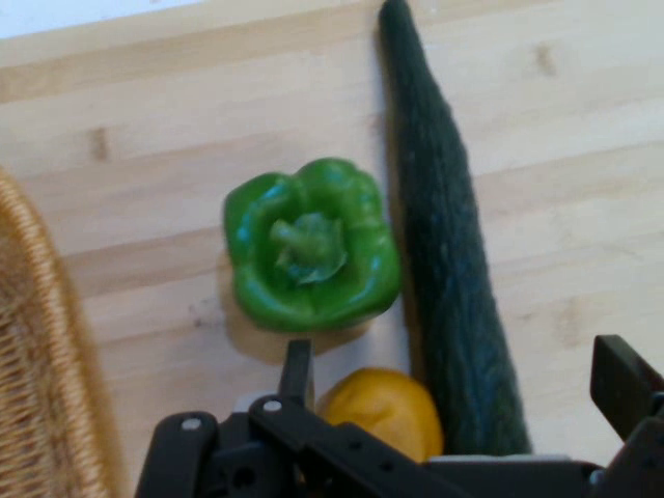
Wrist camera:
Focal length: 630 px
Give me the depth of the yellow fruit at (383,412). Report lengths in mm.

That's 257 millimetres.

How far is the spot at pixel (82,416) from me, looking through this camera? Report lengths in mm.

I'd estimate 234 millimetres.

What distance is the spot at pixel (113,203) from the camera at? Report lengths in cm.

About 33.8 centimetres.

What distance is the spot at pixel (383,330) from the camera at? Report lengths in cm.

It's roughly 31.4 centimetres from the lens.

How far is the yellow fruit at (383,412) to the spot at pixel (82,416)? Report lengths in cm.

About 11.5 centimetres.

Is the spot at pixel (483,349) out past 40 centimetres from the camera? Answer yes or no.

No.

